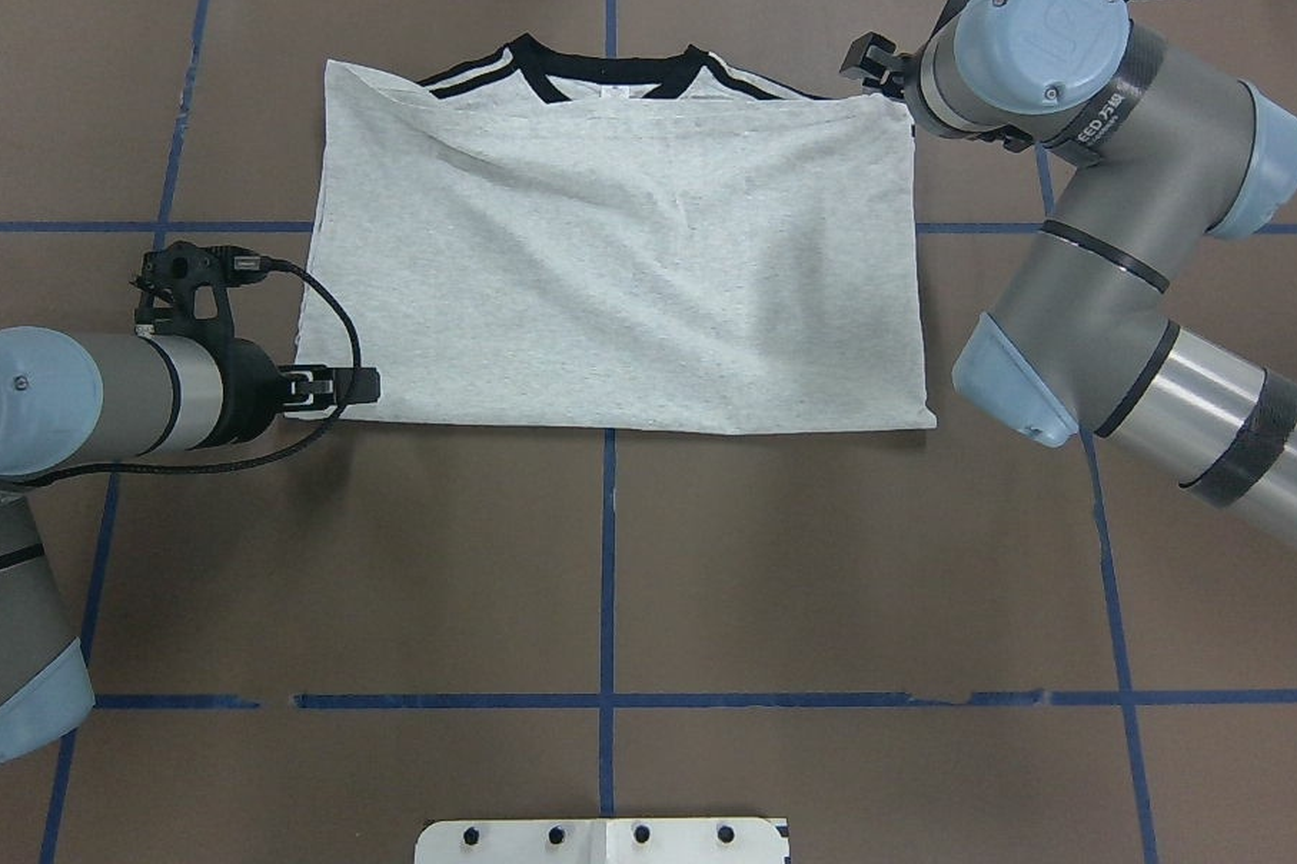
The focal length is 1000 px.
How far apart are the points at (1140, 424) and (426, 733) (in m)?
0.537
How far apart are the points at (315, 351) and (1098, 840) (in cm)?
71.1
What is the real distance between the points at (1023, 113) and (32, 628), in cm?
62.7
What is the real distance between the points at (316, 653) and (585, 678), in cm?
20.7
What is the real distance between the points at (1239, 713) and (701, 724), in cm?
41.0
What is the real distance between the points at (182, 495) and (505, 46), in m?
0.499
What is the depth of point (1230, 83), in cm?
52.5
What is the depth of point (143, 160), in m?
0.921
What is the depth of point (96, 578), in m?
0.787
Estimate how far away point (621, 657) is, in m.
0.768
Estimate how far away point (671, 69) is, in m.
0.947
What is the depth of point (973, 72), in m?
0.541
